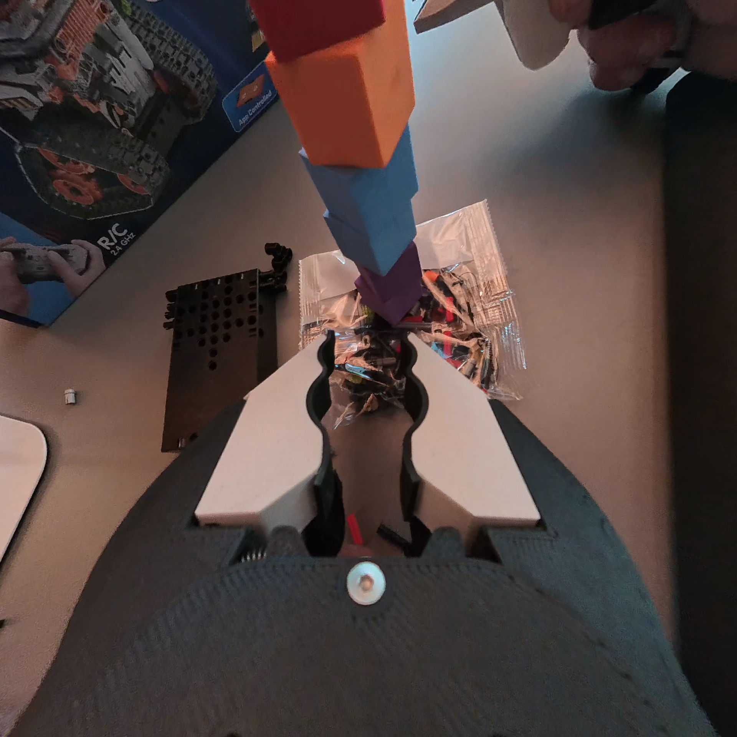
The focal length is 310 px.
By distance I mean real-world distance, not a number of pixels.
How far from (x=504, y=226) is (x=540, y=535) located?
0.191 metres

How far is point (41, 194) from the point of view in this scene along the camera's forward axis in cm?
19.3

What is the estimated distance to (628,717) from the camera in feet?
0.122

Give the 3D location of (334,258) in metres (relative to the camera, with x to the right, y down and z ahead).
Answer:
(-0.023, -0.074, 0.209)

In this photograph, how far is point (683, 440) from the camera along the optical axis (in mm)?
139

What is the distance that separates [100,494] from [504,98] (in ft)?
1.266

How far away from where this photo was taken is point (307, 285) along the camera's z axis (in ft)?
0.683

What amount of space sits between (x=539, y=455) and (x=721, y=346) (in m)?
0.138

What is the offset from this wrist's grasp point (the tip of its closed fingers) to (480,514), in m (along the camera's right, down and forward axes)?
(0.023, 0.045, -0.089)

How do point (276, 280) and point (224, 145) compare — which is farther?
point (224, 145)

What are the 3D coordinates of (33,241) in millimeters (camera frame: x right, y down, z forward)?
(-221, -84, 204)

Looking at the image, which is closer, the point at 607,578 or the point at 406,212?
the point at 607,578

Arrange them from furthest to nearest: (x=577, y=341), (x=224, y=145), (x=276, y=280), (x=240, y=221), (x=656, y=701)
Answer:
(x=224, y=145) > (x=240, y=221) > (x=276, y=280) > (x=577, y=341) > (x=656, y=701)

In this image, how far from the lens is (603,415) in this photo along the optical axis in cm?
15.5

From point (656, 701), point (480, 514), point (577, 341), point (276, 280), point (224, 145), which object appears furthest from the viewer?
point (224, 145)

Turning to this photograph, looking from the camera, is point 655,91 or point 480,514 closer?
point 480,514

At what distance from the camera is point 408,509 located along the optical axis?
77 mm

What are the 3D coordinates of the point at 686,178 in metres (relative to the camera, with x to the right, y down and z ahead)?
(0.175, -0.105, 0.171)

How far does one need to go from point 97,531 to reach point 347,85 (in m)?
0.253

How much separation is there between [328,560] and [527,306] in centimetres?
17.4

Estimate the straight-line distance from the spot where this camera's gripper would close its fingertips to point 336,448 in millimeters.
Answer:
67

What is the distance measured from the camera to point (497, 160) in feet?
0.697

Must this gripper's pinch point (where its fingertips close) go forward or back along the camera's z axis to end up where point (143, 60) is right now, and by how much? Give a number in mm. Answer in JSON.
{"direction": "forward", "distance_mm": 40}

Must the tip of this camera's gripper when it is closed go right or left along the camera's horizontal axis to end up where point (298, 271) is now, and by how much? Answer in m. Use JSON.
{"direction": "left", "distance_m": 0.049}

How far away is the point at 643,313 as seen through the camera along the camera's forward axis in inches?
6.52

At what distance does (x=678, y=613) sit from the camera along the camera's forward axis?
0.126m

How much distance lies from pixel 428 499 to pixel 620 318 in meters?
0.167
